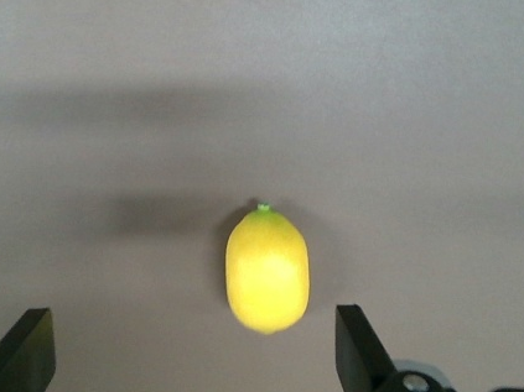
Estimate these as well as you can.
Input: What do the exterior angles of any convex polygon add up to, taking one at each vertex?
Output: They add up to 360 degrees.
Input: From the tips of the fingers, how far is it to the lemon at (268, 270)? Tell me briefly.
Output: About 16.4 centimeters.
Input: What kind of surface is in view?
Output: A plain, smooth grey surface
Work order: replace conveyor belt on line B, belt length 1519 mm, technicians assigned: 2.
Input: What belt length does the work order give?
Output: 1519 mm
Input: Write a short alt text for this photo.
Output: A yellow lemon with a green tip sits alone on a plain grey surface in front of a dark gripper.
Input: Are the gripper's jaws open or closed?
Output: The jaws are open, with a wide gap between them.
